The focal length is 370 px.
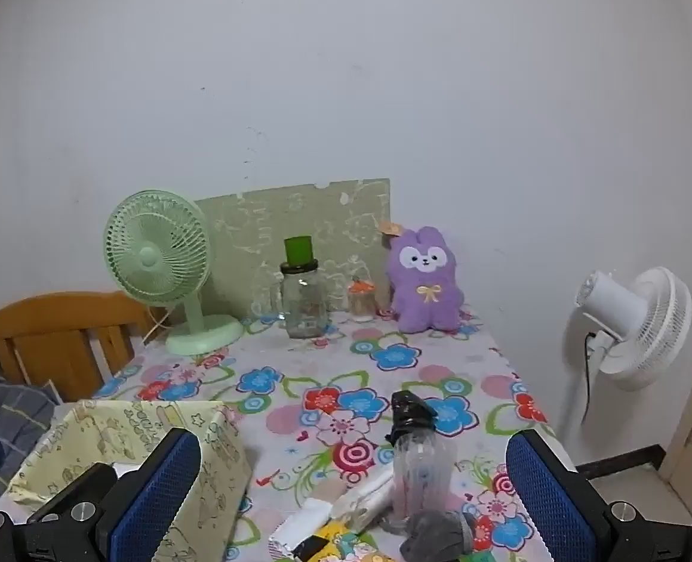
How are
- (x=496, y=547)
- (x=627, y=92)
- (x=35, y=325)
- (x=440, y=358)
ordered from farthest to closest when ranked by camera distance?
(x=35, y=325)
(x=627, y=92)
(x=440, y=358)
(x=496, y=547)

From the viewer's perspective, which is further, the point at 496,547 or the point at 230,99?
the point at 230,99

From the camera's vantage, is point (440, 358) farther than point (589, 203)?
No

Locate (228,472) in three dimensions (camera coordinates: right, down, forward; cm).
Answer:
(-10.8, 17.2, 29.0)

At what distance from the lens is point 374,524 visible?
0.276 metres

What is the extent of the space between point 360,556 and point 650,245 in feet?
3.353

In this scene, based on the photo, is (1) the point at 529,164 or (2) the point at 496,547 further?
(1) the point at 529,164

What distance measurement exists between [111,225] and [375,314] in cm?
55.8

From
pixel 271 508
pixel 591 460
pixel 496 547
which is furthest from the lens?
pixel 591 460

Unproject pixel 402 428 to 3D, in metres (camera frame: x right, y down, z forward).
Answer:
(0.059, 0.152, 0.357)

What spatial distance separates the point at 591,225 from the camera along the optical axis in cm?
74.9

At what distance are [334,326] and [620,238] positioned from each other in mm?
754

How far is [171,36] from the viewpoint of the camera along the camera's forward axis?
66.5 cm

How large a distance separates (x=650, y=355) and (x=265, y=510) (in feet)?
2.327

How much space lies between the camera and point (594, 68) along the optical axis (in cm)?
64.0

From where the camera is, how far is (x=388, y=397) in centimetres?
47.9

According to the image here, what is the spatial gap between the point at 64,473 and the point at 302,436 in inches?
11.38

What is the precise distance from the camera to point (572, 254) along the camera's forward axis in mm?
772

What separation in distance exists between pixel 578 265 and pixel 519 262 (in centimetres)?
16.8

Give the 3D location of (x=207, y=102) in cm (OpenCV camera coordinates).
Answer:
(-30.6, -40.8, 71.6)

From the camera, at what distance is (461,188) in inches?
29.54

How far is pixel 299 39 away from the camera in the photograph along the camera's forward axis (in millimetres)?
675

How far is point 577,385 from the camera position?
861 millimetres
